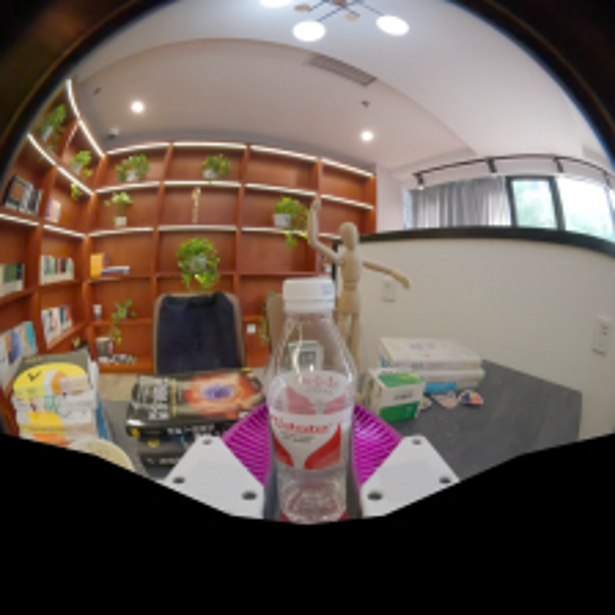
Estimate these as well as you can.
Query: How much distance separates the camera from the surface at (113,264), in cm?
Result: 173 cm.
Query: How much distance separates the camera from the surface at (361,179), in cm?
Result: 272 cm.
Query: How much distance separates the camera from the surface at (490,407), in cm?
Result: 35 cm.
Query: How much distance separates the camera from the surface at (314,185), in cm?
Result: 237 cm.
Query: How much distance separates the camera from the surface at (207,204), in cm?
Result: 202 cm.
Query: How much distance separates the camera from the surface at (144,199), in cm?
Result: 173 cm.
